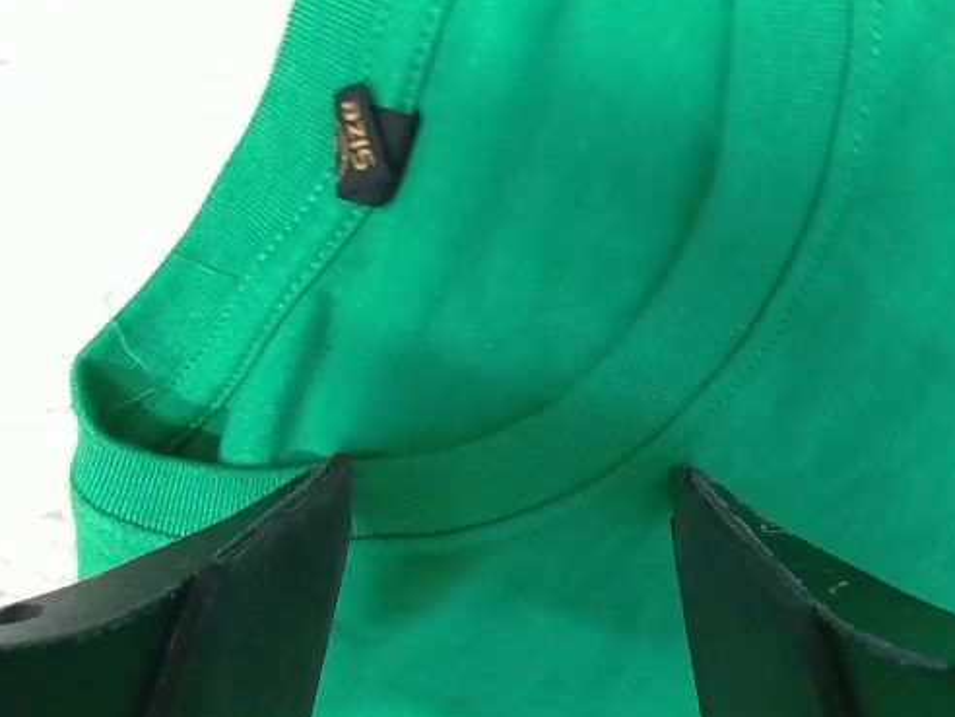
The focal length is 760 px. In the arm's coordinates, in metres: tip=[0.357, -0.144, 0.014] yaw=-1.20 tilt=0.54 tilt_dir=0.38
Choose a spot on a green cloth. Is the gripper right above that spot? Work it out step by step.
Green cloth: pixel (779, 204)
Spot straight below the gripper: (510, 479)
Gap right in the image ≈ 0.047 m
Gap up in the image ≈ 0.054 m
Image right, in the arm's axes = (cos(yaw), sin(yaw)) = (cos(-1.20), sin(-1.20)) = (0.362, -0.932)
Image up, in the arm's axes = (-sin(yaw), cos(yaw)) = (0.932, 0.362)
Move = gap right × image right + gap up × image up = 0.047 × (0.362, -0.932) + 0.054 × (0.932, 0.362) = (0.067, -0.024) m
Goal = tip + move = (0.357, -0.144) + (0.067, -0.024) = (0.424, -0.168) m
Distance to move = √(0.067² + (-0.024)²) = 0.071 m
Lined up (within 0.02 m)? 0.071 ≥ 0.02, so no
